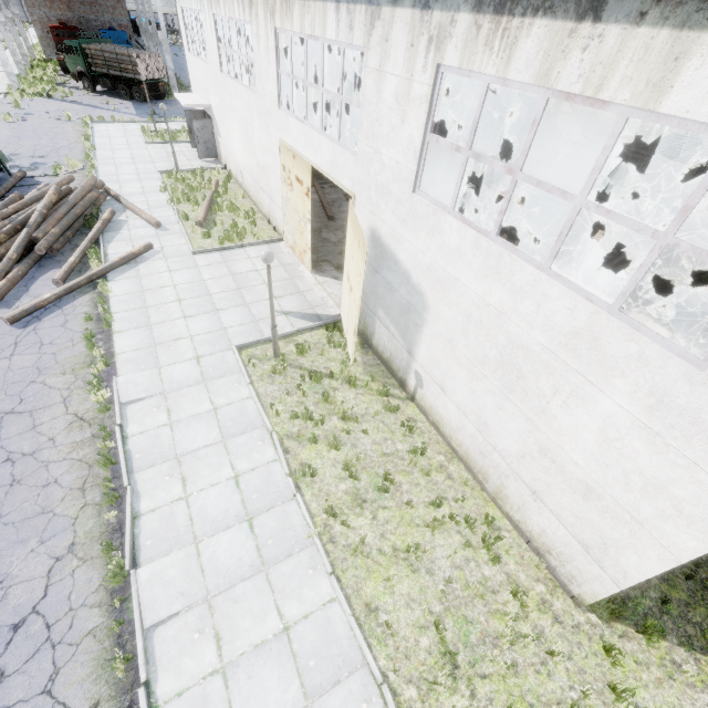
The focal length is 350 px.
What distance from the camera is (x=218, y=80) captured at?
1777 cm

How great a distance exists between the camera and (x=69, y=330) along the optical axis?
413 inches

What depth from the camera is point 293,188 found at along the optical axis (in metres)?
12.9

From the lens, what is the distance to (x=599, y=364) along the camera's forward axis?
16.1ft

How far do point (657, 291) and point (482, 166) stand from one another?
14478mm

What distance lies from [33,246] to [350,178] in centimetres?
1249

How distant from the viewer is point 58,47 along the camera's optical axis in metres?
41.3

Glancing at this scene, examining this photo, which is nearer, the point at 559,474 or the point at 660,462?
the point at 660,462

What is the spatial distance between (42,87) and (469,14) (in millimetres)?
44862

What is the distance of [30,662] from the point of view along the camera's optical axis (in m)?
5.33

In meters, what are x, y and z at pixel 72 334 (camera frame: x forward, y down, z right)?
(10.36, -0.57, -8.24)

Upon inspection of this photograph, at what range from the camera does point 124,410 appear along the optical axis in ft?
28.4

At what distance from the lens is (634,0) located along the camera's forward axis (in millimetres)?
3590

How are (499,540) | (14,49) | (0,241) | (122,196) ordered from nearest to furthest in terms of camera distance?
(499,540)
(0,241)
(122,196)
(14,49)

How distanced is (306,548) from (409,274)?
613 cm

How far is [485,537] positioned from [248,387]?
657 centimetres

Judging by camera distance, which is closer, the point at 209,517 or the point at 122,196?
the point at 209,517

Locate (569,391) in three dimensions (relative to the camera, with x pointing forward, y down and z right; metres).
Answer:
(5.43, 0.57, 3.30)

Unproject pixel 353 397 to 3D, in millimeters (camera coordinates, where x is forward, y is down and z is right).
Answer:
(9578, 1182, -15)

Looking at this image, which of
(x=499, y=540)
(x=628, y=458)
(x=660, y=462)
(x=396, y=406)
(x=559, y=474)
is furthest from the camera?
(x=396, y=406)

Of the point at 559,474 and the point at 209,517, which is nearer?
the point at 559,474

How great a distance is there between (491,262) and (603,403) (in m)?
2.75

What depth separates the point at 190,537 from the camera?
22.2ft
